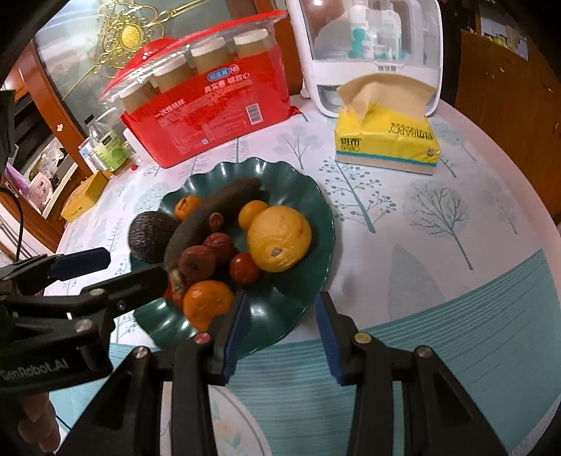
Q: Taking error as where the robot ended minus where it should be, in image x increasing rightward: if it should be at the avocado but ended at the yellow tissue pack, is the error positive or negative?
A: positive
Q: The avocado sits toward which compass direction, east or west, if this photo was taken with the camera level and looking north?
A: west
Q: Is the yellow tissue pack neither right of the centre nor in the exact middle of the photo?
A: no
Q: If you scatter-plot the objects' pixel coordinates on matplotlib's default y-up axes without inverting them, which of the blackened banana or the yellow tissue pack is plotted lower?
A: the yellow tissue pack
